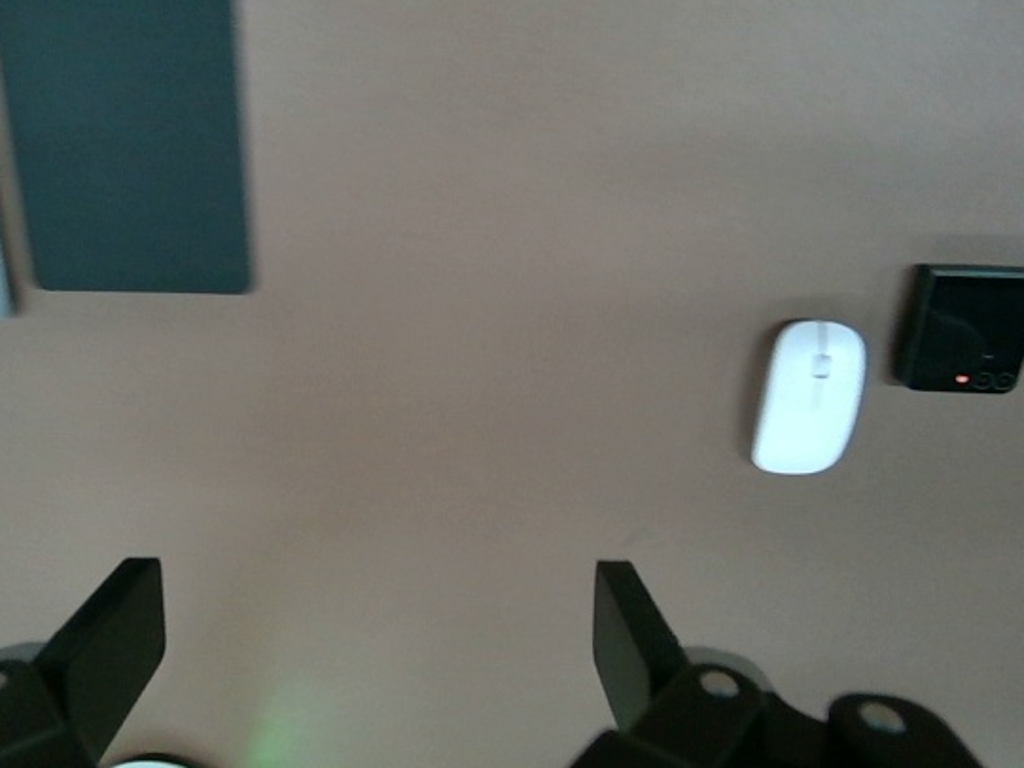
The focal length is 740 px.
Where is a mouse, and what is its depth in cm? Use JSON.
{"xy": [811, 396], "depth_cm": 47.8}
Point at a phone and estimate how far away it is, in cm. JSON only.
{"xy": [962, 328], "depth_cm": 46.8}
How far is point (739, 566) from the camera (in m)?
0.548
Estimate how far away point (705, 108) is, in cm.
44.8
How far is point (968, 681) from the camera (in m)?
0.565
